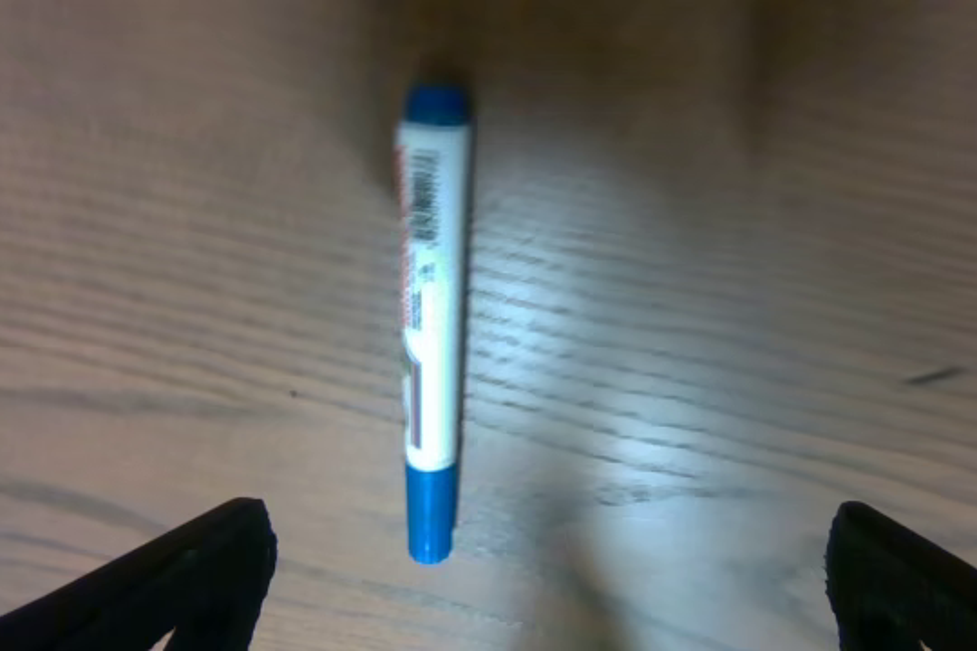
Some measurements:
If the robot must leave behind whichever item appears nearer the top of the photo, which of the blue cap at (433, 487) or the marker at (436, 120) does it take? -> the blue cap
If a level laser beam moves downward across the image from its top, which of the blue cap at (433, 487) or the marker at (436, 120) does it cross first? -> the marker
